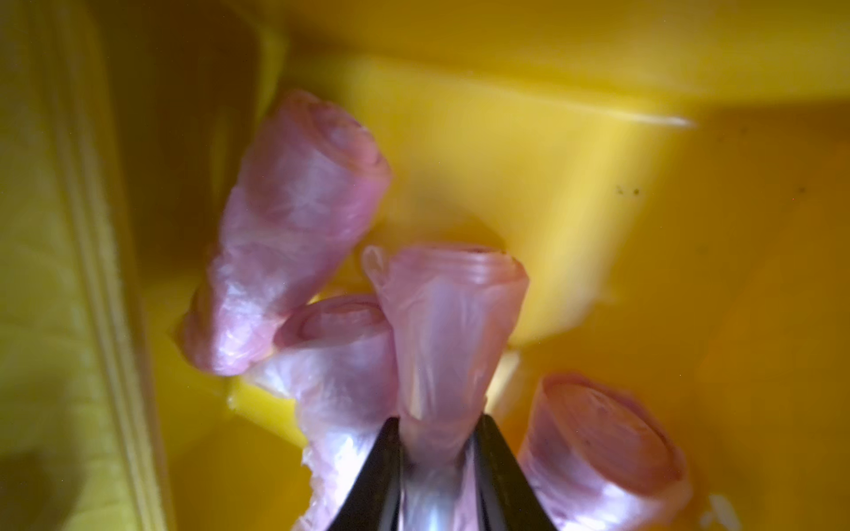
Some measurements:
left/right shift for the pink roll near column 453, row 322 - 0.5 cm right
